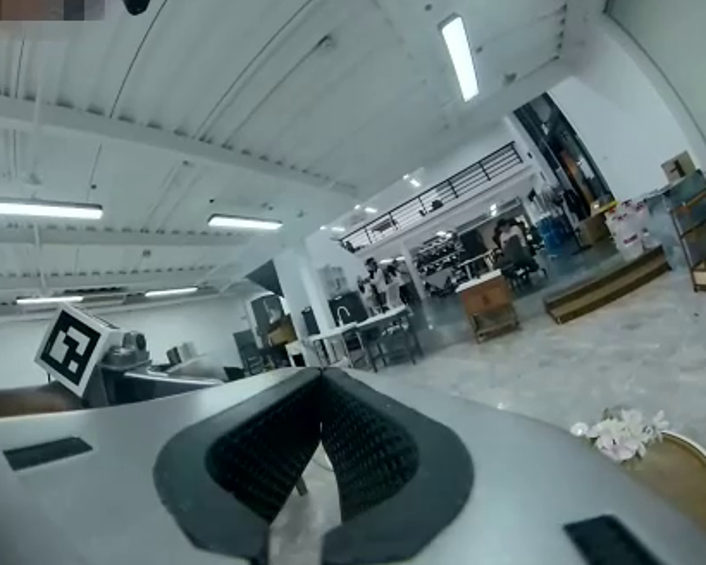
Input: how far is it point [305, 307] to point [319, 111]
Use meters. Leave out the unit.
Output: 3.656
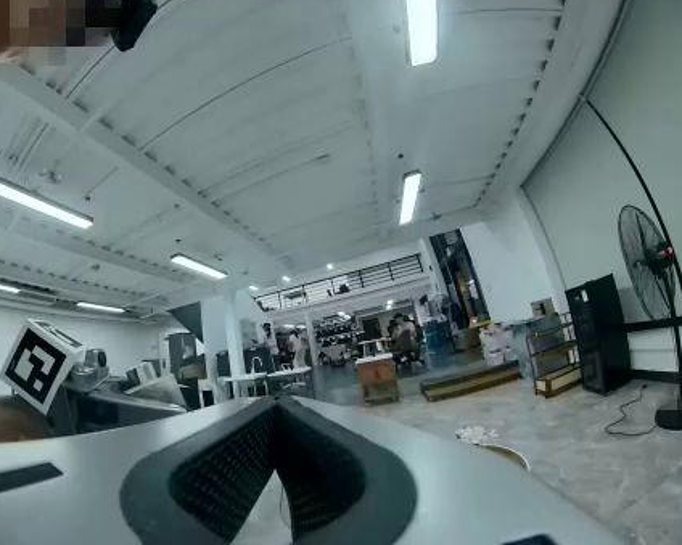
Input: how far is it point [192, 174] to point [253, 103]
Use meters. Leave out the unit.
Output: 0.958
